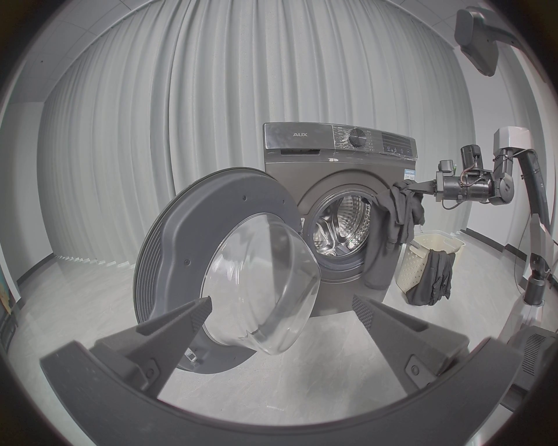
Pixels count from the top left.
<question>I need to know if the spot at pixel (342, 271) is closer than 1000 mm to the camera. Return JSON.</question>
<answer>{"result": true}</answer>
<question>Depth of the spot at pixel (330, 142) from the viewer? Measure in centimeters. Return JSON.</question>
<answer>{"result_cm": 41.7}</answer>
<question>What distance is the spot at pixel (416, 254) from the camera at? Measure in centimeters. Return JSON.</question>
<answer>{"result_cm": 63.6}</answer>
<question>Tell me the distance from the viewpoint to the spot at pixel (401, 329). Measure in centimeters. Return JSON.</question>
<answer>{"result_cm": 4.8}</answer>
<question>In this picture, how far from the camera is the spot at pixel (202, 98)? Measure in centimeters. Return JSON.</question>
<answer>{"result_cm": 73.8}</answer>
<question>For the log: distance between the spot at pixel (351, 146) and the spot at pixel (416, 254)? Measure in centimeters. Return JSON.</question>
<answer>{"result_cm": 70.2}</answer>
